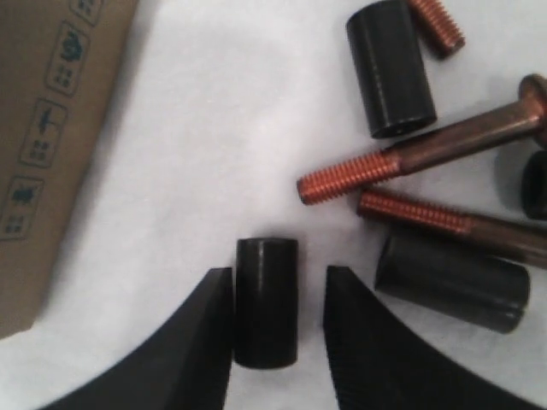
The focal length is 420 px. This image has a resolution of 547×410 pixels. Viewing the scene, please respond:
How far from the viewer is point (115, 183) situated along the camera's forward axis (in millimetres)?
138

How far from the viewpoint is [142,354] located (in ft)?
0.25

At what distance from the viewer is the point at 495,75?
119mm

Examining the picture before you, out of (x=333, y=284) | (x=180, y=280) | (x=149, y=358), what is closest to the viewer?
(x=149, y=358)

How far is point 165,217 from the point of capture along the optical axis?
0.440 ft

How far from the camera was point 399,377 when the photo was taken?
2.62 inches

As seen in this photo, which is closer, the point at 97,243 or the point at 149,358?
the point at 149,358

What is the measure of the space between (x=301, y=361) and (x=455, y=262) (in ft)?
0.17

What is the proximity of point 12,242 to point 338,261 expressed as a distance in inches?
3.66

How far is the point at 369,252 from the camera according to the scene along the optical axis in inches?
4.82

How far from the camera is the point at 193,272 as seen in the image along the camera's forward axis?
0.13 m

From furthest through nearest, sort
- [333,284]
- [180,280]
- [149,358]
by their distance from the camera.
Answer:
[180,280] > [333,284] > [149,358]

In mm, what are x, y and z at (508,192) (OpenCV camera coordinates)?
(64, 2, 117)

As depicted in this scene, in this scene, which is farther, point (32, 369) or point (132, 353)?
point (32, 369)

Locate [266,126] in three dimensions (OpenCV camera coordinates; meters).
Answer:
(-0.002, -0.018, 0.130)

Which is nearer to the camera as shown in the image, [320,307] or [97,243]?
[320,307]

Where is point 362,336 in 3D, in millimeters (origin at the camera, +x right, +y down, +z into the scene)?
(17, 29, 81)

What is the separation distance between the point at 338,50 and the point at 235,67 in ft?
0.11

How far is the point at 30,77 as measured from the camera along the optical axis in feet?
0.35

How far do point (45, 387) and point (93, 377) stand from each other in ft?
0.06

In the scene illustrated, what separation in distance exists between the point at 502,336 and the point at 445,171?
0.155 ft

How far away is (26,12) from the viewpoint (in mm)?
101

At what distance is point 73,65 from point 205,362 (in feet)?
0.30
